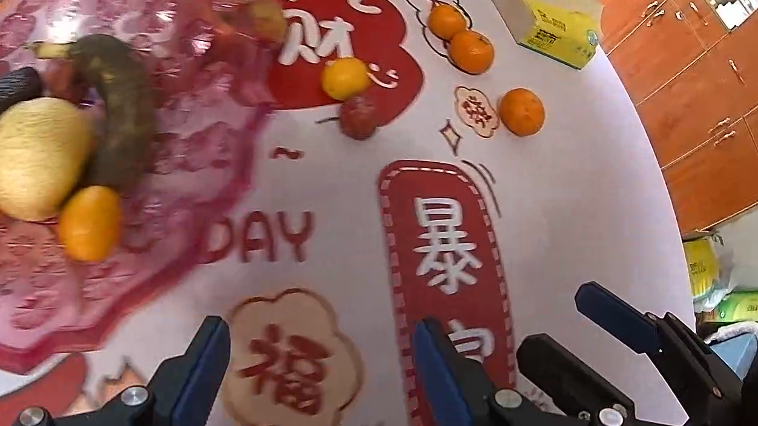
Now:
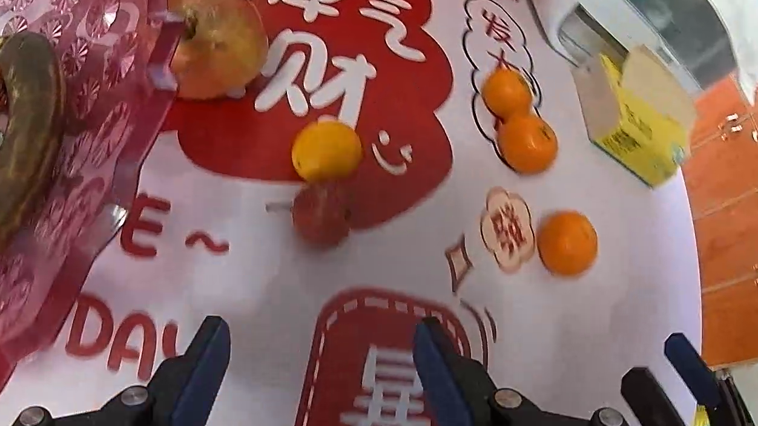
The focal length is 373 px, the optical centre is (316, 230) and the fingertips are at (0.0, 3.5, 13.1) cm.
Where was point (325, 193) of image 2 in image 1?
[359, 99]
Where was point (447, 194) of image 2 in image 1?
[428, 95]
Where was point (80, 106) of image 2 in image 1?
[160, 82]
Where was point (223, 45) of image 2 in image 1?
[268, 18]
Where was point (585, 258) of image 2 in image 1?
[537, 118]
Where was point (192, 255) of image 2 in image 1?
[278, 164]
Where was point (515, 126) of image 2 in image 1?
[459, 43]
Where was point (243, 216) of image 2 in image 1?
[303, 132]
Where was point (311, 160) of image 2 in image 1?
[339, 86]
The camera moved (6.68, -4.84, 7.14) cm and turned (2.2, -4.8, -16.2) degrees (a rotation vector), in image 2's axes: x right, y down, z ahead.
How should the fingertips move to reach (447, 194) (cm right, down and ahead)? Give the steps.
Same point in image 1: (428, 95)
Lens distortion: too large to triangulate
Estimated depth ≈ 21.8 cm
Right of the camera ≈ 8.0 cm
Down from the camera ≈ -2.2 cm
Offset = (right, down, depth) − fingertips = (8.0, -2.2, 21.8) − (0.0, 3.5, 13.1) = (8.0, -5.7, 8.7) cm
Would the fingertips close on that exact spot? no
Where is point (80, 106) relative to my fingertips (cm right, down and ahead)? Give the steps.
Same point in image 1: (160, 82)
Lens distortion: too large to triangulate
Estimated depth ≈ 15.6 cm
Right of the camera ≈ -12.2 cm
Down from the camera ≈ -6.4 cm
Offset = (right, down, depth) − fingertips = (-12.2, -6.4, 15.6) − (0.0, 3.5, 13.1) = (-12.2, -9.9, 2.5) cm
Would the fingertips close on that exact spot? no
